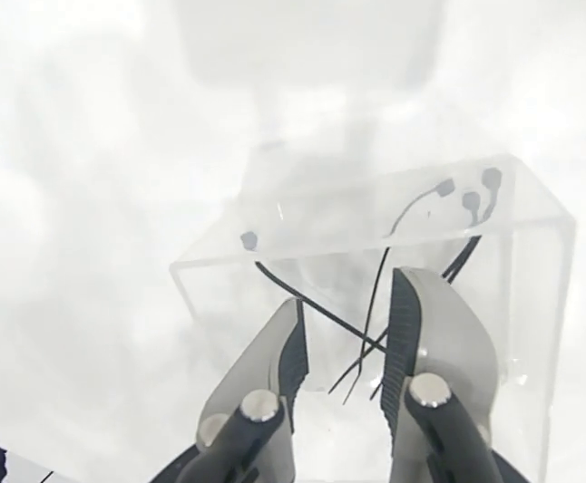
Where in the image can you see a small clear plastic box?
(535,341)

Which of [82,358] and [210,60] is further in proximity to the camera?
[82,358]

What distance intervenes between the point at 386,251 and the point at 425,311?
0.039 m

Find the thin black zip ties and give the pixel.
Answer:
(372, 301)

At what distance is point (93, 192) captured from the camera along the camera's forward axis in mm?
150

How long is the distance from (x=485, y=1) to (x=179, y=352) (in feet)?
0.527

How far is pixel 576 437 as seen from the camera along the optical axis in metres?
0.145

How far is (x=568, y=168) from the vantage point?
0.108 m

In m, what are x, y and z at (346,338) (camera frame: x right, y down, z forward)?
(0.021, 0.039, 0.152)

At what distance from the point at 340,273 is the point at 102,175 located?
8.5 cm

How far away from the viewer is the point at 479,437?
71mm

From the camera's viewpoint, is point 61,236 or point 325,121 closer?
point 325,121

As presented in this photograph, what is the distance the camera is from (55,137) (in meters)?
0.144

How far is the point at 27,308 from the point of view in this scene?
183mm

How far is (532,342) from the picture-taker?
0.133 meters

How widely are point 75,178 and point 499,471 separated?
0.152 metres

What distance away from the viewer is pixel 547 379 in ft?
0.449

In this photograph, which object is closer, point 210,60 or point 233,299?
point 210,60

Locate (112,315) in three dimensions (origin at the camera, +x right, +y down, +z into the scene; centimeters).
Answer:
(-7.3, 3.3, 17.4)
